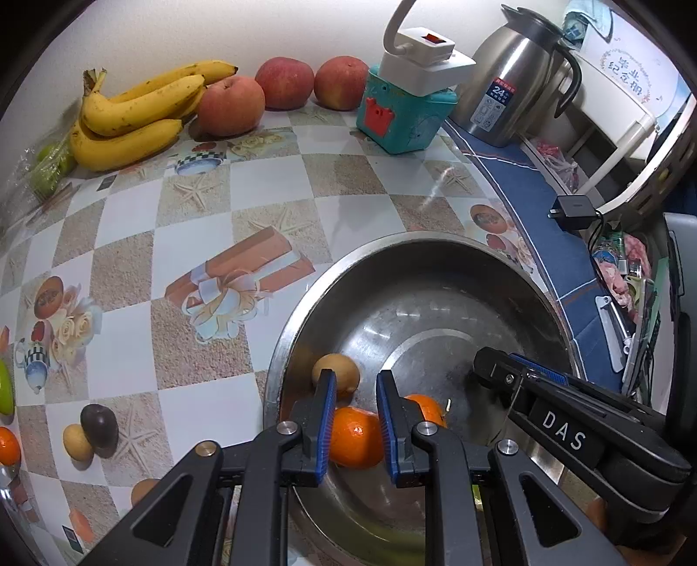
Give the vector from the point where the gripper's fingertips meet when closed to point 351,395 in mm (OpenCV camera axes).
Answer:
(0, 18, 22)

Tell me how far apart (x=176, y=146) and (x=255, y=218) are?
152 mm

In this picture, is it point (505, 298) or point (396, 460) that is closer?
point (396, 460)

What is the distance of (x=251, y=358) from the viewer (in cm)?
14.7

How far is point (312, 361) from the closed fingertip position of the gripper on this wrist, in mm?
24

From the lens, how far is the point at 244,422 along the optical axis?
0.435 ft

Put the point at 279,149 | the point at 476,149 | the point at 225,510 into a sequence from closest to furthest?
1. the point at 225,510
2. the point at 279,149
3. the point at 476,149

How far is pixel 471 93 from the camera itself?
28.3cm

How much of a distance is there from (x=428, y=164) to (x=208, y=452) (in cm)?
30.6

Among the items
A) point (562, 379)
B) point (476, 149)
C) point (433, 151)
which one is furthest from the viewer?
point (476, 149)

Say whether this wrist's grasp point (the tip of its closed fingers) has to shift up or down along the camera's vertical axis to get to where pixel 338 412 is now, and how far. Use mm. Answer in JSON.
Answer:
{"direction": "down", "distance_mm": 18}

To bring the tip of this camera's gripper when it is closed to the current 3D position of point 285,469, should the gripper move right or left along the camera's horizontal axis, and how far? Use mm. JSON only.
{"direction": "left", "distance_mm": 18}

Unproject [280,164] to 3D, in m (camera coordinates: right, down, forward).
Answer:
(-0.064, -0.125, 0.207)

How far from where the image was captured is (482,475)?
0.06 m

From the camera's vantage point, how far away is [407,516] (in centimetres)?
12.8

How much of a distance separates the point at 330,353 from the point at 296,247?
0.08m

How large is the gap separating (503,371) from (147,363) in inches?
8.35

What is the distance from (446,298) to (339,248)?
0.09m

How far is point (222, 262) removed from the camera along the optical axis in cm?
16.4

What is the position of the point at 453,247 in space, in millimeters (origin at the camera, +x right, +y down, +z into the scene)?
(70, -41, 175)

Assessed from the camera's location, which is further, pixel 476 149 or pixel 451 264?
pixel 476 149

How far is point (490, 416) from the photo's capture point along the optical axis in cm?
16.6

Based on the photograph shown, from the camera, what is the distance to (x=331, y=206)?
7.82 inches

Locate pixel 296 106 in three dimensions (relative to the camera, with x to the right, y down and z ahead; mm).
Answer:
(-69, -241, 251)

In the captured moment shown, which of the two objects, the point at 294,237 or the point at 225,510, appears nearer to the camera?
the point at 225,510

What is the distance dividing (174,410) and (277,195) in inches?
6.74

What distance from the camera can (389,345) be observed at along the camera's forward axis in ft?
0.56
